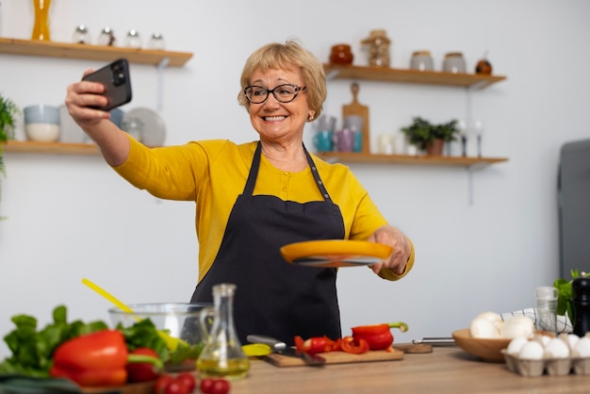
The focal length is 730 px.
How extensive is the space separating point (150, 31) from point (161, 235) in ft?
3.41

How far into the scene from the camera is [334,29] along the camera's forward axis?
4.05 m

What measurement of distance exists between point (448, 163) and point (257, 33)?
1.30 metres

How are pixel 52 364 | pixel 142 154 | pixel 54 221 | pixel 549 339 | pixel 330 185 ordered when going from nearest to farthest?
pixel 52 364
pixel 549 339
pixel 142 154
pixel 330 185
pixel 54 221

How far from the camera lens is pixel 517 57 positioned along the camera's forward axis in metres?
4.47

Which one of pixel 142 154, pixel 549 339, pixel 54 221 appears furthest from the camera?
pixel 54 221

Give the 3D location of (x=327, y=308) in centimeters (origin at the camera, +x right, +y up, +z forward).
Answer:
(9, -32, 212)

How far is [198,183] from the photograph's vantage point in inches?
85.4

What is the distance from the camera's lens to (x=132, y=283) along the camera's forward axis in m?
3.64

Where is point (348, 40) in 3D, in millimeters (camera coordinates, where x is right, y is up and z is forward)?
(298, 878, 4082)

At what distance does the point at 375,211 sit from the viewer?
2.32 metres

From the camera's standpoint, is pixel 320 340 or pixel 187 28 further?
pixel 187 28

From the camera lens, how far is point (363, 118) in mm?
4074

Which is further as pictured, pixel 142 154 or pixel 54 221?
pixel 54 221

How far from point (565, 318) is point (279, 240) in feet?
2.66

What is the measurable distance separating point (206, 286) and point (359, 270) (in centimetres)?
206

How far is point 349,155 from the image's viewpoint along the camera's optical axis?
385 cm

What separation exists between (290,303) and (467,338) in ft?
1.95

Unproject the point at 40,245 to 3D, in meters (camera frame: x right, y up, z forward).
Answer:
(-1.22, -0.23, 3.49)

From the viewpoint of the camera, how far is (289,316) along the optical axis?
2.05 meters

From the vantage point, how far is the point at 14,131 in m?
3.41

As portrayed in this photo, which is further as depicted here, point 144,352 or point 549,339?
point 549,339

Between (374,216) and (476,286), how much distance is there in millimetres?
2210
